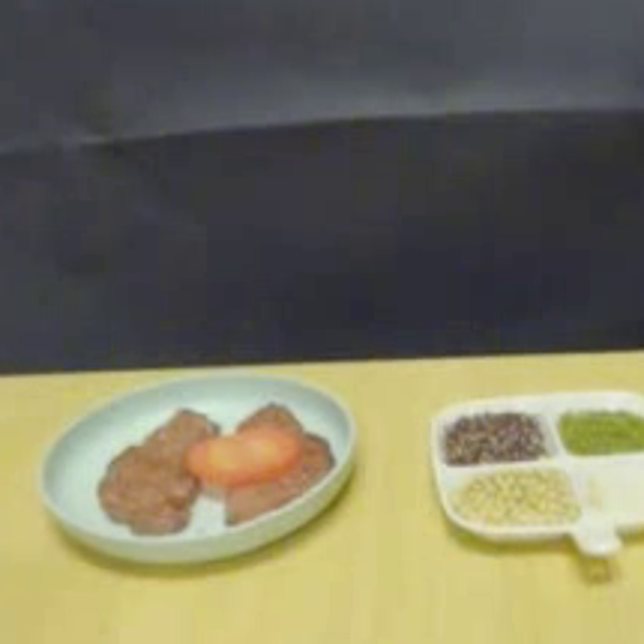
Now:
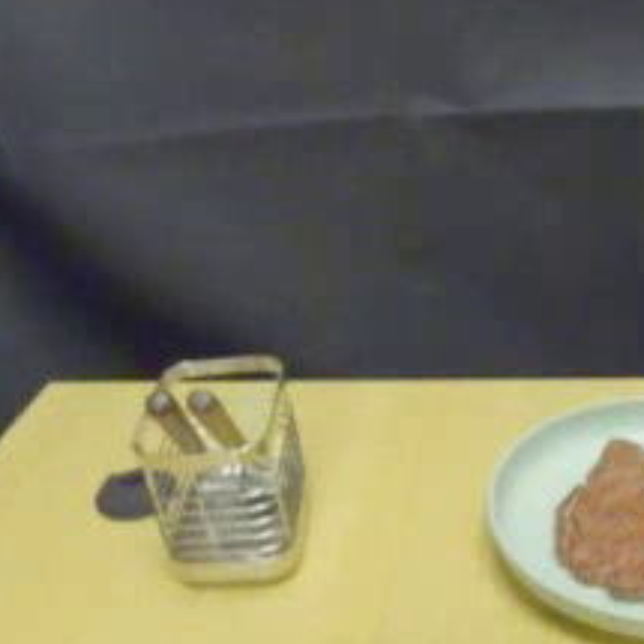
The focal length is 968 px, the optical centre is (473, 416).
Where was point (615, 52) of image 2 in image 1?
[228, 77]
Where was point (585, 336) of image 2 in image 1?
[221, 336]
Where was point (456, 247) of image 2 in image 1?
[102, 258]
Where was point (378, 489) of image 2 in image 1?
out of view
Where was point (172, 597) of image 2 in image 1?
out of view
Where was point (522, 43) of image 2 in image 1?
[148, 75]
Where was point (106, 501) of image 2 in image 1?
out of view
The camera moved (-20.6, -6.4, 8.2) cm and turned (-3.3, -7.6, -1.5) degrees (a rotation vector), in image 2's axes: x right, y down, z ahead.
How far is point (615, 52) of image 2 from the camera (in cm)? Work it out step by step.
Same point in image 1: (228, 77)
Lens distortion: too large to triangulate
Depth: about 67.2 cm
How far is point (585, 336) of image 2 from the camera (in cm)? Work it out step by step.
Same point in image 1: (221, 336)
Lens distortion: too large to triangulate
Depth: about 79.7 cm
